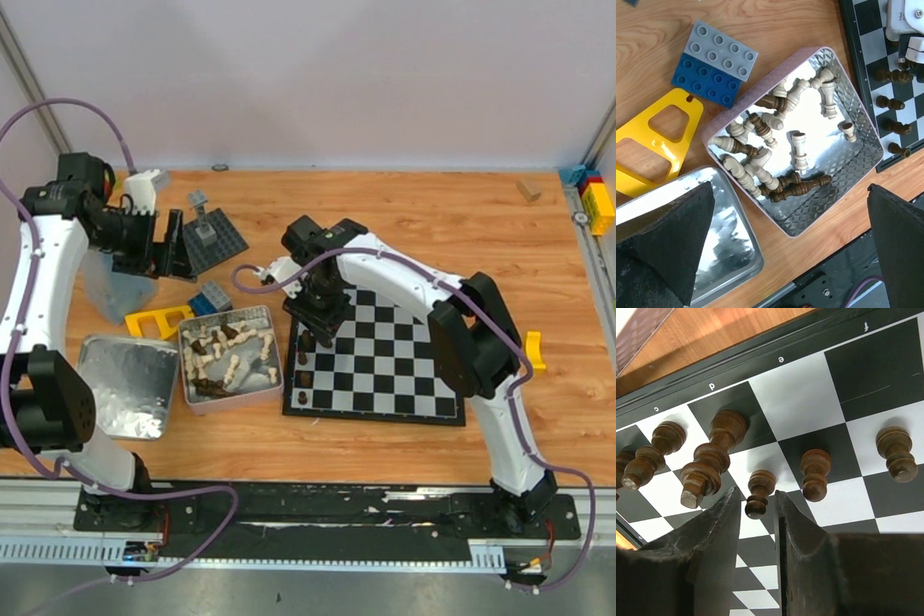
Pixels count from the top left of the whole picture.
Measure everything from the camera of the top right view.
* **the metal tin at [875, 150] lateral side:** right
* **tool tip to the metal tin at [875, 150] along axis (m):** 0.167
